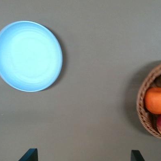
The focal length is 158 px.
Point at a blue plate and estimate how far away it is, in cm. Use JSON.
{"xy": [27, 56], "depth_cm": 46.9}
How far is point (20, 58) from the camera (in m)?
0.471
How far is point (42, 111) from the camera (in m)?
0.516
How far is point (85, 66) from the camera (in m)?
0.482
